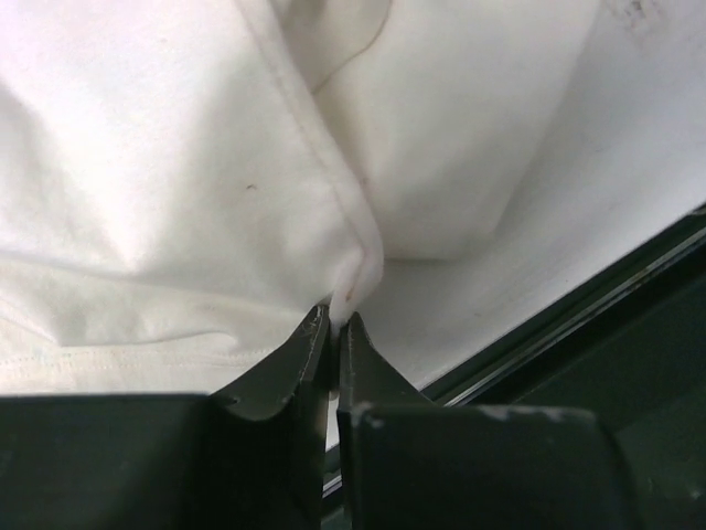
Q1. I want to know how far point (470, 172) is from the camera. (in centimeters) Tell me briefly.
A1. About 12.9 cm from the camera.

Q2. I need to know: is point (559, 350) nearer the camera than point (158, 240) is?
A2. Nope

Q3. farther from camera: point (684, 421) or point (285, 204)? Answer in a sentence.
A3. Point (684, 421) is further away.

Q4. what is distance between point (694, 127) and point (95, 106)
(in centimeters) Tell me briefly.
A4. Somewhere around 16.8 cm.

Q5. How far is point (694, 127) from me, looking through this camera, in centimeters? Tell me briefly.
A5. 12.0 cm.

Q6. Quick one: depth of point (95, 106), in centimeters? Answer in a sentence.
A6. I'd estimate 12.0 cm.

